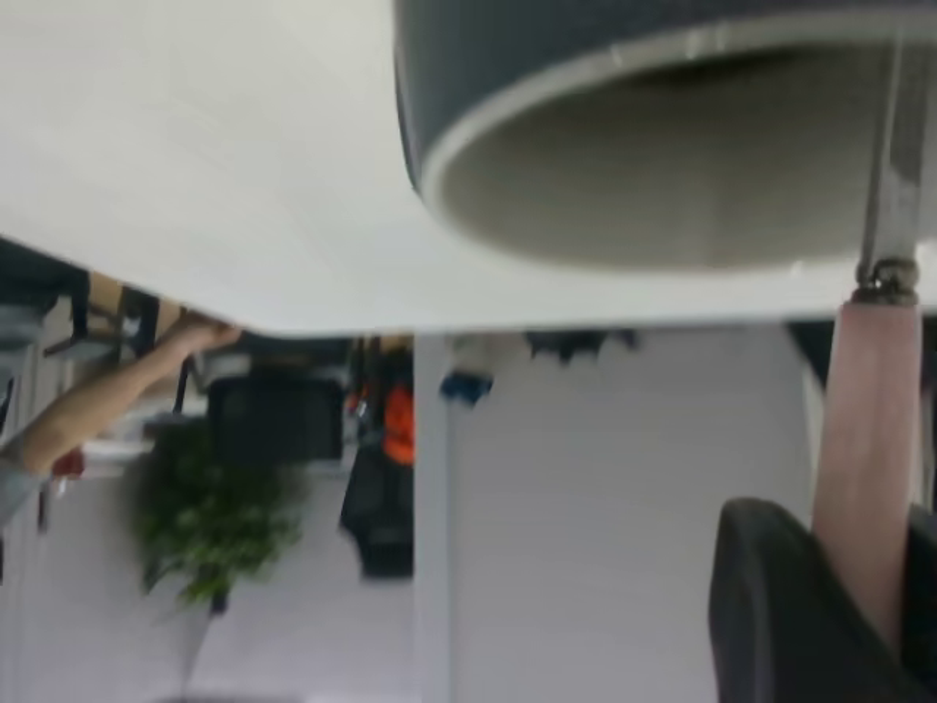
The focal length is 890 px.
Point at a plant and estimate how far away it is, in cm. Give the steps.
Location: (221, 513)
Edge pixels: (133, 481), (277, 560)
Size in pixels = √((277 − 133)² + (560 − 481)²) = 164 px
Actual size ≈ 68.4 cm
Distance = focal length × actual size ÷ size in pixels = 890 × 68.4 ÷ 164 = 371.2 cm
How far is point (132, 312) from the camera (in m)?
1.391
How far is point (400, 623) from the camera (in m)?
3.658
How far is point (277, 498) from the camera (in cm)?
381.0
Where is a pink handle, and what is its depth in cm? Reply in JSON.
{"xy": [864, 425], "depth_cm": 11.5}
